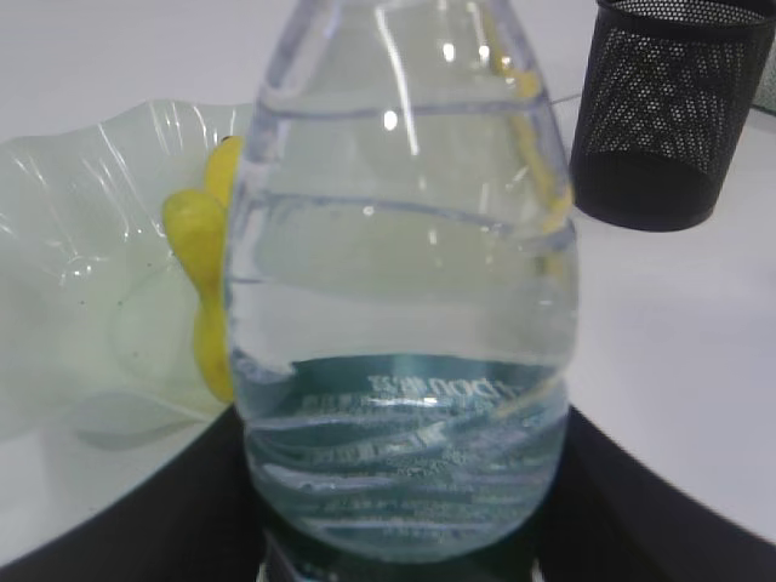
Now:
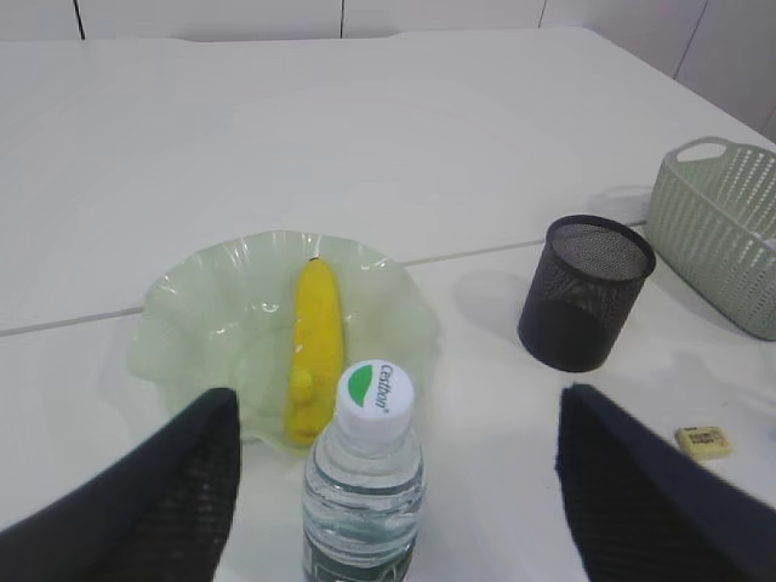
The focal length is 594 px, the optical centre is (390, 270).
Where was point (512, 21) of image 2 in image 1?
out of view
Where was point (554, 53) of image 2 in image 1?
out of view
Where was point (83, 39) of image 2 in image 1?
out of view
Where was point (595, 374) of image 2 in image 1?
[705, 226]
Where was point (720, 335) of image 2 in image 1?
out of view
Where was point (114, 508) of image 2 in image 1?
on the gripper
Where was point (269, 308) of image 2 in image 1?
hidden
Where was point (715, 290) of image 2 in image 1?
out of view
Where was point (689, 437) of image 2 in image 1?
out of view
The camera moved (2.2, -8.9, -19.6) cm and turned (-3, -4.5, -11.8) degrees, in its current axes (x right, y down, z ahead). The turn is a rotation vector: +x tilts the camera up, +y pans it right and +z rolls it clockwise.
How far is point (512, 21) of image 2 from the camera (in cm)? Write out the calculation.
Match in image 1: out of view, so can't triangulate
Depth ≈ 112.0 cm
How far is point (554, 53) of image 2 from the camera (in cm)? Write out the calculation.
Match in image 1: out of view, so can't triangulate
Depth ≈ 105.7 cm
